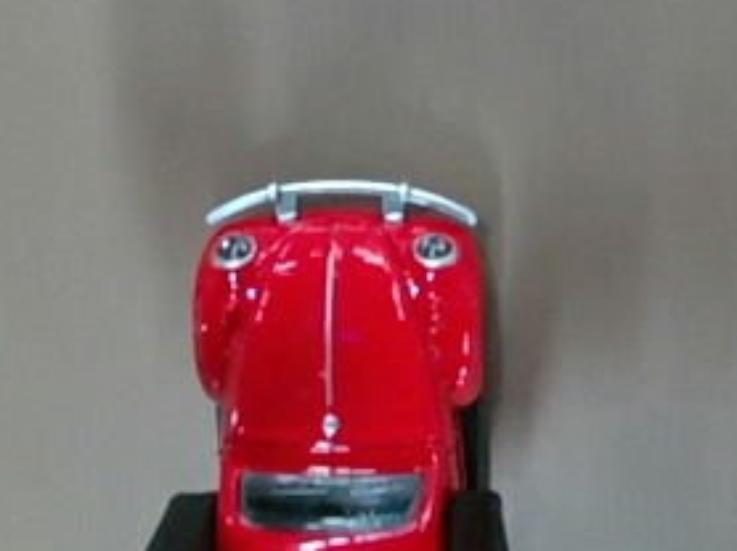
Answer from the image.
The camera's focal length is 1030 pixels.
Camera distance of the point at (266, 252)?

That's 5.7 in.

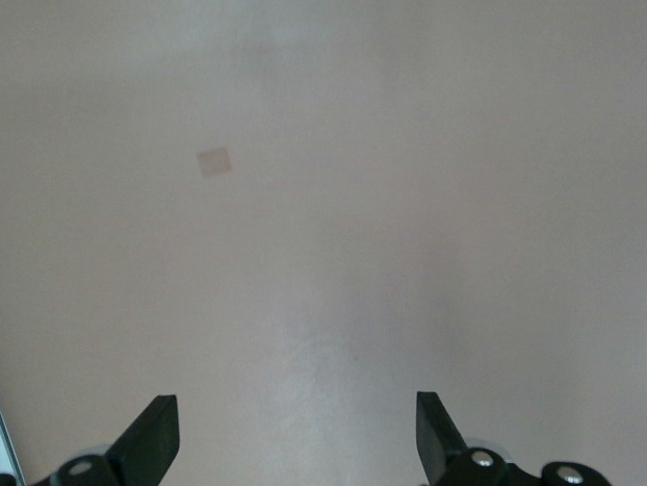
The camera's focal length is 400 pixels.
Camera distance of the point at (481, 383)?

That's 17.5 in.

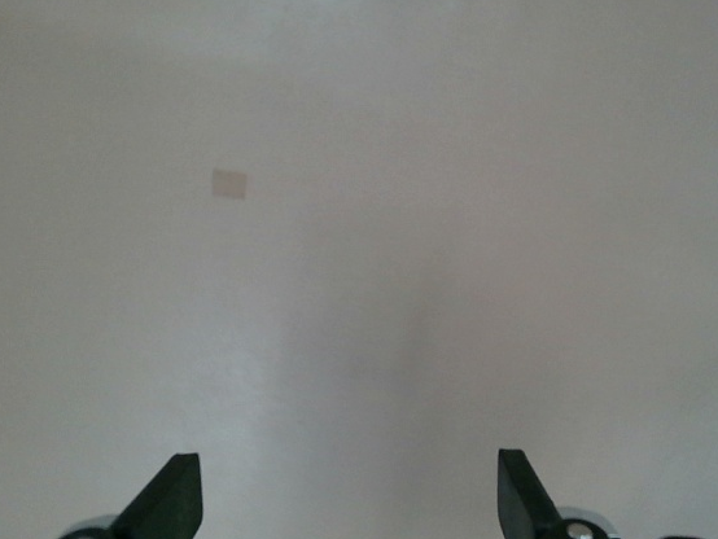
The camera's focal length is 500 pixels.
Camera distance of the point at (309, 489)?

That's 21.6 in.

